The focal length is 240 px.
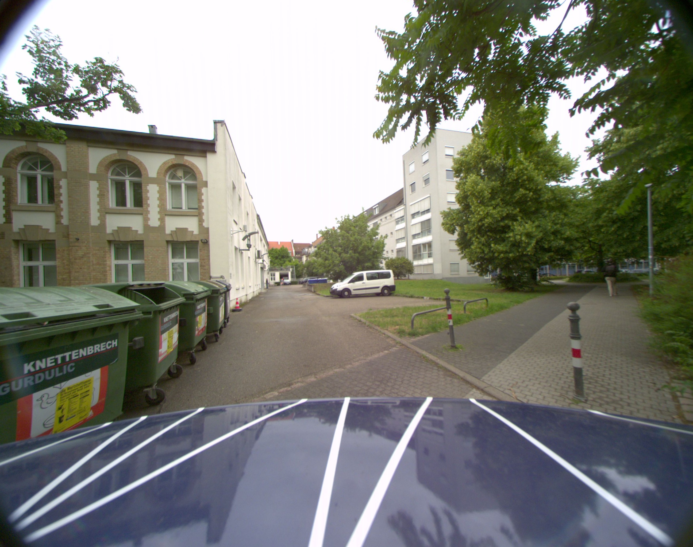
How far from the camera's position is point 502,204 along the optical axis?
48.7 feet

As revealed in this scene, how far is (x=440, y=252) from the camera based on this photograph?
103 ft

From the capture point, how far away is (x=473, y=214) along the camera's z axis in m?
16.9

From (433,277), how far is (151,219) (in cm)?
3009

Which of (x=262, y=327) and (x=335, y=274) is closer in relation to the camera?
(x=262, y=327)

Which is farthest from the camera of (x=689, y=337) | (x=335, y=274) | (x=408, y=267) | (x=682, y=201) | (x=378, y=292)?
(x=408, y=267)

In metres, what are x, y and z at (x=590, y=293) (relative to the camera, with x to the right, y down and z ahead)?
(14.32, 0.99, 14.37)

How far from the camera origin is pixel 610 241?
12582 mm

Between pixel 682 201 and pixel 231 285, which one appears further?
pixel 231 285

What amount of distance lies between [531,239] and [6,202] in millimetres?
23490

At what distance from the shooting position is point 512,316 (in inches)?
322

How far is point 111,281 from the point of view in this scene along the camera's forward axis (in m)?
10.3

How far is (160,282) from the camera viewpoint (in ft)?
34.6

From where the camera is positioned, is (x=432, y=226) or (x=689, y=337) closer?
(x=689, y=337)

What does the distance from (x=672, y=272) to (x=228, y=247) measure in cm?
1370

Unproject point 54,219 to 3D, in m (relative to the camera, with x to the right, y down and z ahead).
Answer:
(-11.64, -2.25, 9.64)

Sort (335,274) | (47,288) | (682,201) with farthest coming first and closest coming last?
(335,274), (47,288), (682,201)

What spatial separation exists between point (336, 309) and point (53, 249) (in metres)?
12.2

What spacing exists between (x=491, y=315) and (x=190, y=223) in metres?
12.7

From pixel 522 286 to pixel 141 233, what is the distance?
21.4m

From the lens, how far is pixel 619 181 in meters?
2.47

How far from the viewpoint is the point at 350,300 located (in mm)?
16328

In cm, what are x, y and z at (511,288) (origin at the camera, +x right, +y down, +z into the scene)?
(1070, 78, 1595)
